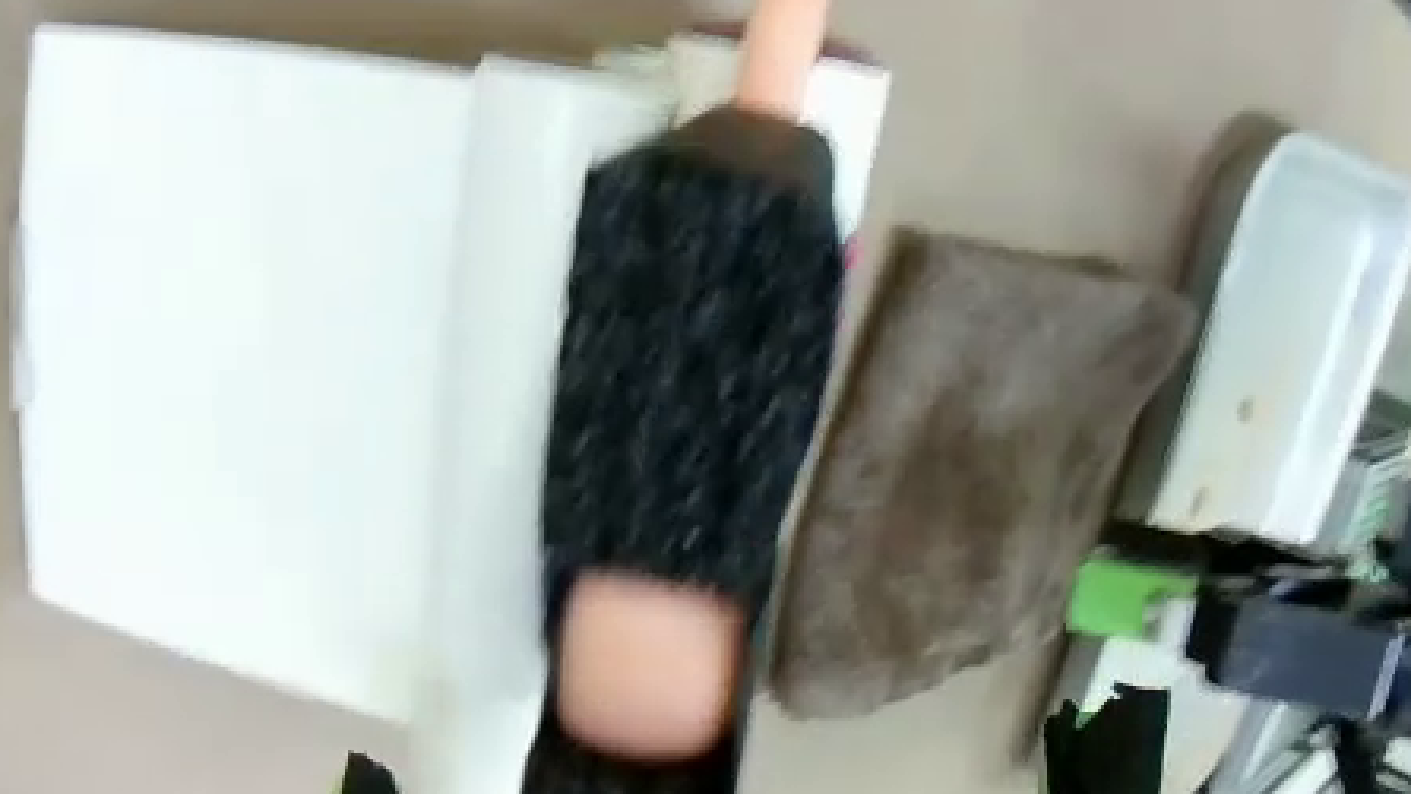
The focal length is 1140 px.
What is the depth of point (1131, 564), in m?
0.322
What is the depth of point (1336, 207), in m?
0.574
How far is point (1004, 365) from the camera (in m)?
0.368
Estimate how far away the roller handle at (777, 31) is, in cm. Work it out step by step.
True span ≈ 1.3 cm
Edge pixels: (748, 24), (825, 43)
Span in pixels = √((825 - 748)² + (43 - 24)²) = 79 px
Distance = focal length × true span / span in pixels = 1140 × 1.3 / 79 = 18.8 cm
